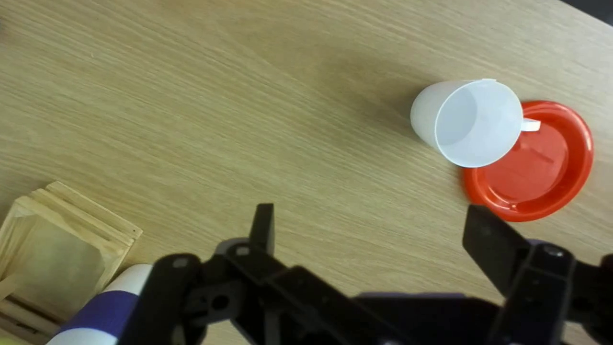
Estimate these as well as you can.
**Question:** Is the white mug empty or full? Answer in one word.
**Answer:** Empty

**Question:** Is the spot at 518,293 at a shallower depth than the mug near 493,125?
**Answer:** Yes

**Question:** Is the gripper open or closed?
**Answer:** The gripper is open.

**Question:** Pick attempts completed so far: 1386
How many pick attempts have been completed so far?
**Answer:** 1386 pick attempts have been completed so far.

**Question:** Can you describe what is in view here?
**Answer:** A white mug and a red plate are close together on a light wood-grained surface. A pale wooden crate-like object and a white and purple item are at the lower left. Parts of a black gripper show along the bottom.

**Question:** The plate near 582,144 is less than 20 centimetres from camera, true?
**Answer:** No

